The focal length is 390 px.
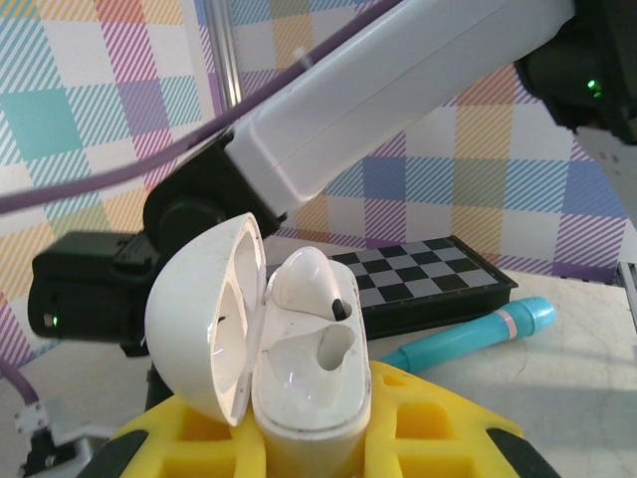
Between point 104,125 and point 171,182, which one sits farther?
point 104,125

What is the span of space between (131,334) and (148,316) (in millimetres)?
202

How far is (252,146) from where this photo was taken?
0.194m

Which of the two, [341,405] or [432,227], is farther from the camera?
[432,227]

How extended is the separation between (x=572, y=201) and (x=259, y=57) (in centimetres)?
63.9

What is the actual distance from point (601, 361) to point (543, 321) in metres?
0.069

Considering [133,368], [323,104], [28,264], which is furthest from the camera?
[28,264]

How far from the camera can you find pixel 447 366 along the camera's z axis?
0.452 meters

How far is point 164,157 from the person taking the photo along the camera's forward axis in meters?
0.191

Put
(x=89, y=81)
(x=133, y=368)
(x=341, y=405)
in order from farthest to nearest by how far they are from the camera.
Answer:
1. (x=89, y=81)
2. (x=133, y=368)
3. (x=341, y=405)

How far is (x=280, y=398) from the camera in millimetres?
63

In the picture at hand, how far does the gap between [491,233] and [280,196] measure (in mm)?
608

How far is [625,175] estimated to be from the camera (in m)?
0.246

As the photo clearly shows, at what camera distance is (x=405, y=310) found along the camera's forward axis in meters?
0.504

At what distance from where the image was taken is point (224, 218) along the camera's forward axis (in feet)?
0.660

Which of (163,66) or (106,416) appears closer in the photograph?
(106,416)

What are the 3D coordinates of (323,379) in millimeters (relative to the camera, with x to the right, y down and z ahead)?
(2, 24, 66)

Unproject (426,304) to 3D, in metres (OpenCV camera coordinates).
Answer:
(0.147, 0.083, 0.505)

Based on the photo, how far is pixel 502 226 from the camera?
0.694 meters

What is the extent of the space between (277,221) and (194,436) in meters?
0.151

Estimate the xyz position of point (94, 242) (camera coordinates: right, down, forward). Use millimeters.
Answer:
(-137, 1, 242)

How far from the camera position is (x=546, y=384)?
41.3 centimetres

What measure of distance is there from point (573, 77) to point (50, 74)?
2.084 feet
